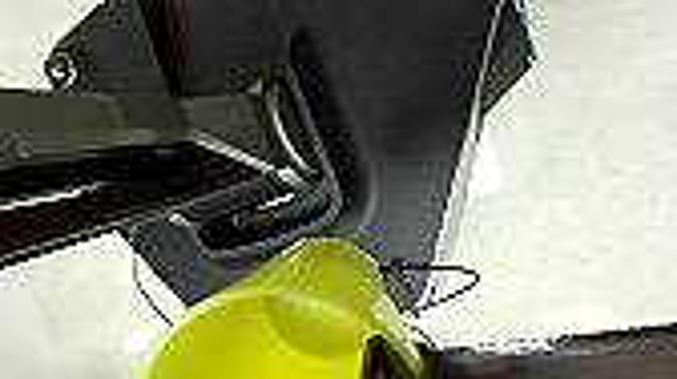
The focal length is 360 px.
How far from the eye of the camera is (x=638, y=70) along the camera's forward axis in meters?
0.57

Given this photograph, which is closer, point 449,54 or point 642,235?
point 449,54

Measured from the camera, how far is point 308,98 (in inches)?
15.50

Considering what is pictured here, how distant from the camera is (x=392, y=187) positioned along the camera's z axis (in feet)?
1.29

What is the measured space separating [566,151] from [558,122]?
0.05 meters

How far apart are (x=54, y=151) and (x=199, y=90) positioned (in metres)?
0.37

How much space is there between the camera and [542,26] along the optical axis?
59.9cm

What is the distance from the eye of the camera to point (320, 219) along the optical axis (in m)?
0.40

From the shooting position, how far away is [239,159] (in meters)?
0.31

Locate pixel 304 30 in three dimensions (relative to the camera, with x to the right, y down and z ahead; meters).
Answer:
(-0.038, -0.183, 0.416)

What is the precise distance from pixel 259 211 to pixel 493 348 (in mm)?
573

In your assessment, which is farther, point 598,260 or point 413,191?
point 598,260

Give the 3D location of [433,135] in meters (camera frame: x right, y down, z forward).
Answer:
(0.098, -0.056, 0.375)

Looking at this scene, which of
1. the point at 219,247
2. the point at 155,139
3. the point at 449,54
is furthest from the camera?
the point at 219,247

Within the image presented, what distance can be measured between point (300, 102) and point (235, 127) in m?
0.09

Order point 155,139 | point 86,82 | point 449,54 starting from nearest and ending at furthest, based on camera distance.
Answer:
point 155,139
point 449,54
point 86,82

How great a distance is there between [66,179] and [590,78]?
710 millimetres

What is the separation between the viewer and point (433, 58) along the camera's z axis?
0.37 meters

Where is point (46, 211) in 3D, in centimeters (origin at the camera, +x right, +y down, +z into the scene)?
(-13.7, 1.0, 17.1)

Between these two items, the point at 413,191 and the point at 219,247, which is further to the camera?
the point at 219,247

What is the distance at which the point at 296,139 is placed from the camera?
1.195 ft

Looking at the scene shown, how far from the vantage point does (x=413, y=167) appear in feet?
1.26

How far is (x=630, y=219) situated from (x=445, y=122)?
474mm
